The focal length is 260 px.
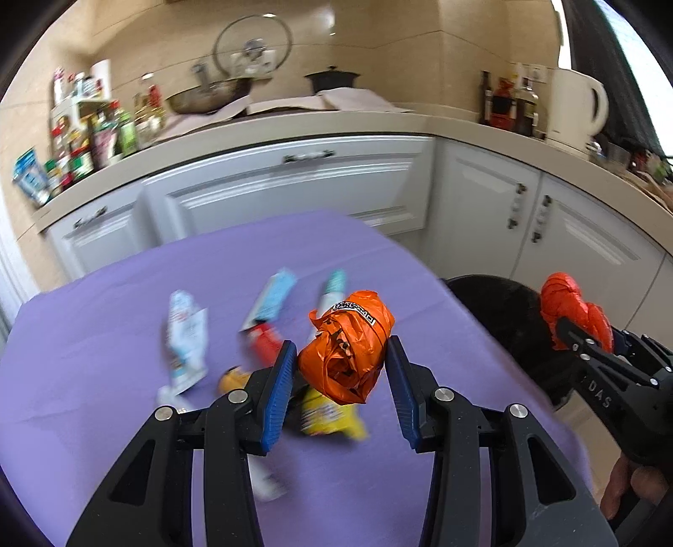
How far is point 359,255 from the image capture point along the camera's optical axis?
0.321 m

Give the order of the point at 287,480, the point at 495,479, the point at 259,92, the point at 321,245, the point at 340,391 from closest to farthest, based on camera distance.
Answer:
1. the point at 495,479
2. the point at 340,391
3. the point at 287,480
4. the point at 321,245
5. the point at 259,92

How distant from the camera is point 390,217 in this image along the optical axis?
0.756 meters

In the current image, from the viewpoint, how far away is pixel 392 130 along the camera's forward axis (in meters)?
0.614

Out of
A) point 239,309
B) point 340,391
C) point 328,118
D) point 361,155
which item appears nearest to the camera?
point 340,391

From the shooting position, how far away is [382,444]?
14.5cm

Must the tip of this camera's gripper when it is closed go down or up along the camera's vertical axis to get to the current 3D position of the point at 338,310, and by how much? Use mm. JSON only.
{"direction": "up", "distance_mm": 23}

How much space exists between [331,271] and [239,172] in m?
0.381

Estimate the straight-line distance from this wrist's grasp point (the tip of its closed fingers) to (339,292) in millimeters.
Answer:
124

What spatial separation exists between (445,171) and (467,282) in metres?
0.453

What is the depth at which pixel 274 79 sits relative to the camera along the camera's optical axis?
834 mm

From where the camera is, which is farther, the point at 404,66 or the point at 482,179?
the point at 404,66

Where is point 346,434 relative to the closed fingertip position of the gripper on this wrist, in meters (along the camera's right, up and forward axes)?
(0.005, -0.067, 0.021)

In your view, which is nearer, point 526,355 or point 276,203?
point 526,355

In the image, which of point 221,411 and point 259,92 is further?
point 259,92

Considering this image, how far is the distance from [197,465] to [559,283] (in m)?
0.304

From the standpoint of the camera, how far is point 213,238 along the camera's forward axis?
37.2 centimetres

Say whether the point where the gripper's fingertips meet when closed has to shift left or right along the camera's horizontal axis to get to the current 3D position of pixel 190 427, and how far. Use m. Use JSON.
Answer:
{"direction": "left", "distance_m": 0.048}

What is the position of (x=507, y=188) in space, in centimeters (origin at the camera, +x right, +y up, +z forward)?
(41.5, 23.3, 51.1)

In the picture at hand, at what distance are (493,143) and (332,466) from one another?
0.682 m

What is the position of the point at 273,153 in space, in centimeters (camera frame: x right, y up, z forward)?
(-14.8, 28.9, 51.4)

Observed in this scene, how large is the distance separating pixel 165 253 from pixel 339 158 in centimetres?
45.1

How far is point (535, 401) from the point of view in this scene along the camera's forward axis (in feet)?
0.488

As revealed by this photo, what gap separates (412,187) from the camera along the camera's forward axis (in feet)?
2.362

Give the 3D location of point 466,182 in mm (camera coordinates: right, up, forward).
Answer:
(361, 284, 631)

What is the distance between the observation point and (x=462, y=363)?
7.47 inches

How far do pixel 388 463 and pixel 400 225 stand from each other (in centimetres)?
74.1
